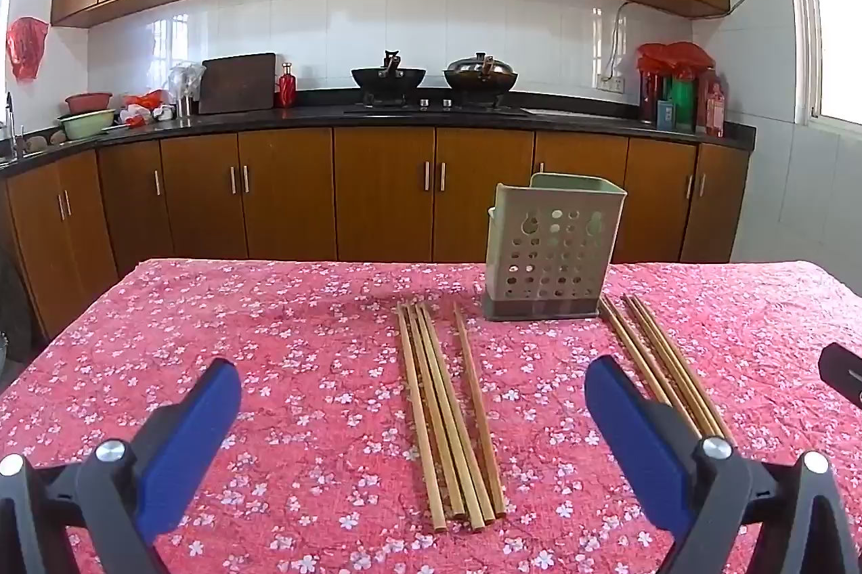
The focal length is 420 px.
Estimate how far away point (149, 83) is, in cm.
188.7
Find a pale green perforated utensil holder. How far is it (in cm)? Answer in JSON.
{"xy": [550, 250], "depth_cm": 39.3}
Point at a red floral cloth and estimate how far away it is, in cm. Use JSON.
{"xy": [296, 348], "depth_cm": 36.3}
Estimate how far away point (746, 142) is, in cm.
147.1
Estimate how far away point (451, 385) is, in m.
0.318
